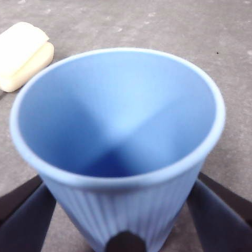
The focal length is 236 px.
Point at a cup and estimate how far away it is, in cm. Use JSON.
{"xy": [118, 120], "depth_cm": 13.1}
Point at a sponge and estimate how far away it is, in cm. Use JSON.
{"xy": [15, 55], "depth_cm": 25.1}
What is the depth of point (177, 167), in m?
0.062
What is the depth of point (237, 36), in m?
0.312
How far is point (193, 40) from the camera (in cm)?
31.4
